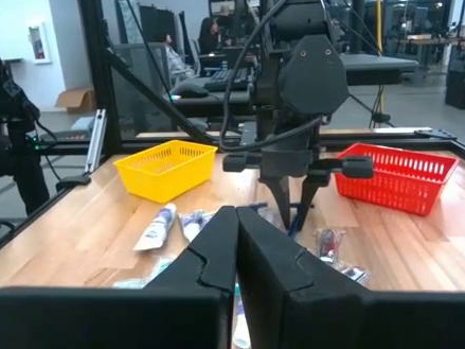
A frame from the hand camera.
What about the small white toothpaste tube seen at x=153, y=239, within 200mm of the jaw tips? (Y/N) N.
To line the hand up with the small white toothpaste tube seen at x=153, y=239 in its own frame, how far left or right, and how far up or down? 80mm left, 183mm down.
